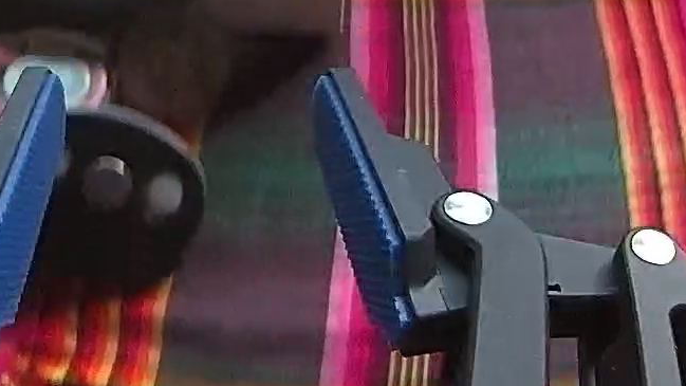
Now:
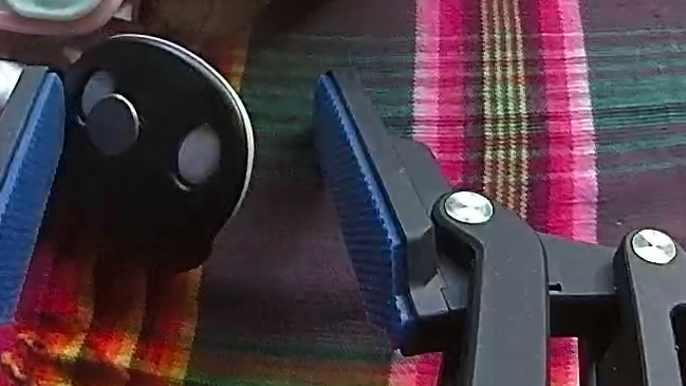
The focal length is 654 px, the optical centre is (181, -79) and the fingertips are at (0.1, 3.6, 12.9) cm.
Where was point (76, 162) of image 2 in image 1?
[66, 209]
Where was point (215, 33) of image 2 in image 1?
[177, 119]
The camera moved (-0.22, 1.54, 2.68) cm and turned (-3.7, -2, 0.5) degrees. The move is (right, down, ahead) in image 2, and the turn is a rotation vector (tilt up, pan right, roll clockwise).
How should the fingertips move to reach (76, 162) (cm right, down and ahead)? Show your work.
Match in image 1: (66, 209)
Lens distortion: too large to triangulate
Depth by eye: about 11.0 cm
Right of the camera: about -1.9 cm
Down from the camera: about 4.3 cm
Offset = (right, down, depth) - fingertips = (-1.9, 4.3, 11.0) - (0.1, 3.6, 12.9) = (-2.0, 0.7, -1.9) cm
Would the fingertips close on that exact spot? yes
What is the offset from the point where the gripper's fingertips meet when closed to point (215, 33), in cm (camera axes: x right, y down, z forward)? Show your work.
Match in image 1: (177, 119)
Lens distortion: too large to triangulate
Depth by eye: about 13.3 cm
Right of the camera = (x - centre x) * depth / focal length = (215 - 181) * 13.3 / 654 = 0.7 cm
Down from the camera = (y - centre y) * depth / focal length = (33 - (-79)) * 13.3 / 654 = 2.3 cm
Offset = (right, down, depth) - fingertips = (0.7, 2.3, 13.3) - (0.1, 3.6, 12.9) = (0.6, -1.3, 0.4) cm
Would the fingertips close on that exact spot? maybe
